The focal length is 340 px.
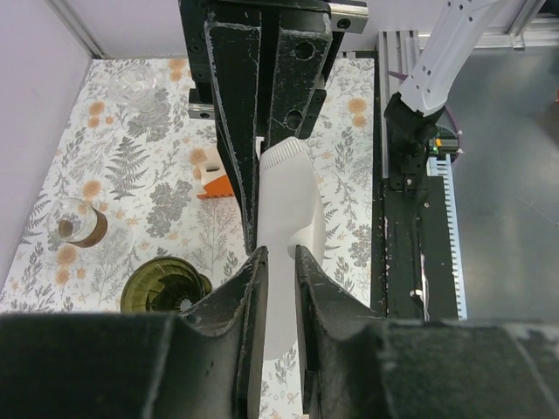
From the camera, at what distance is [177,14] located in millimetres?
787

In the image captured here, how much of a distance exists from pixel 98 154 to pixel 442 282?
74.9 cm

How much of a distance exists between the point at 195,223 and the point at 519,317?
58.8 cm

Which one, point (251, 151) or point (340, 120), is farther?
point (340, 120)

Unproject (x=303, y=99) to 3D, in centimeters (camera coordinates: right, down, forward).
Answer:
(0.9, -5.2, 15.8)

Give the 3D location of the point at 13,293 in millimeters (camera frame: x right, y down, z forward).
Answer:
(-527, 162, 658)

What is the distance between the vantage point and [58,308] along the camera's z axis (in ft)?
2.094

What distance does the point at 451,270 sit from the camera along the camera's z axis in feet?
1.919

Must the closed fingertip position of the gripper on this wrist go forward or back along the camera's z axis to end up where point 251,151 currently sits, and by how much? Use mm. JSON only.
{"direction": "forward", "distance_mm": 21}

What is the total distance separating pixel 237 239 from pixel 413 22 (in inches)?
24.79

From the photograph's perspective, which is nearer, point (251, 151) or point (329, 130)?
point (251, 151)

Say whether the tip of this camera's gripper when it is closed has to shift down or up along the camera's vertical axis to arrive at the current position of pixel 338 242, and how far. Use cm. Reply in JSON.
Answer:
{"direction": "down", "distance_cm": 3.9}

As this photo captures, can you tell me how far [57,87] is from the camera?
787 mm

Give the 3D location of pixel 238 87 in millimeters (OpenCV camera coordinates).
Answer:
(-20, -54, 151)

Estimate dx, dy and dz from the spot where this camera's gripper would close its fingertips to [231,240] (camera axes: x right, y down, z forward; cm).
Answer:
(-10.0, 3.7, 50.3)

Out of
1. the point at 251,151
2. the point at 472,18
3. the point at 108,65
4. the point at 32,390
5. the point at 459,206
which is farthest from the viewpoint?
the point at 108,65

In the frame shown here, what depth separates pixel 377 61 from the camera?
78.1cm

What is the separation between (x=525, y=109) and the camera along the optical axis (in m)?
0.685

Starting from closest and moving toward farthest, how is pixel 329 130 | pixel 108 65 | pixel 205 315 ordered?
pixel 205 315 < pixel 329 130 < pixel 108 65

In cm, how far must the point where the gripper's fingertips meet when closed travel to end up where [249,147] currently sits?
5.7

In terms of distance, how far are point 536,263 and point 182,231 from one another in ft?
2.088

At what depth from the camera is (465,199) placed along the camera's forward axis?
63.0 centimetres

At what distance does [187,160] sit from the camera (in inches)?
28.68

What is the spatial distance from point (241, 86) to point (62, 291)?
2.223ft

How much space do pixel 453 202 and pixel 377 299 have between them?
232 mm

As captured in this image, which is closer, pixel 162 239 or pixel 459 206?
pixel 459 206

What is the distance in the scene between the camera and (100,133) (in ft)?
2.558
